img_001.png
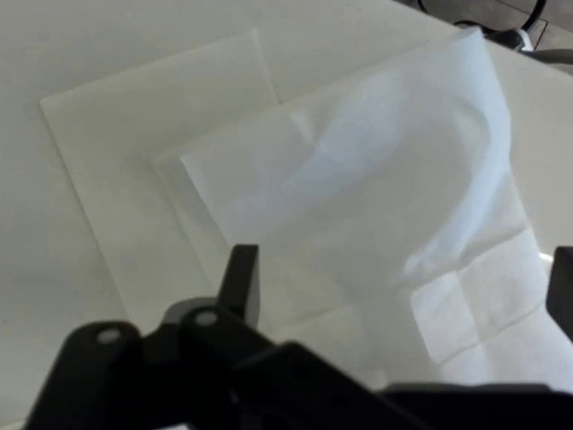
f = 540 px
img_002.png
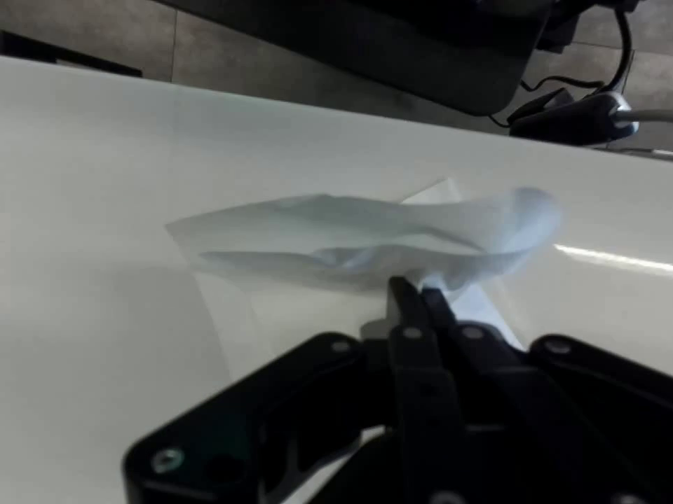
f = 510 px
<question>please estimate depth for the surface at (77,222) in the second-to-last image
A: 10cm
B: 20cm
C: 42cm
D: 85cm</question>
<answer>B</answer>
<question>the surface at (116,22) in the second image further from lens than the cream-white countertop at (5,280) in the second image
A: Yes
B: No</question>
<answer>A</answer>
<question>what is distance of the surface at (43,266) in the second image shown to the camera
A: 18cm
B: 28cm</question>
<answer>B</answer>
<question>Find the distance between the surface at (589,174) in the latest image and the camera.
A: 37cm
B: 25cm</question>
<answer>B</answer>
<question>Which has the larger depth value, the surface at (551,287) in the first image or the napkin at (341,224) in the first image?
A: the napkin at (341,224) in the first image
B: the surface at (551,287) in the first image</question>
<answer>A</answer>
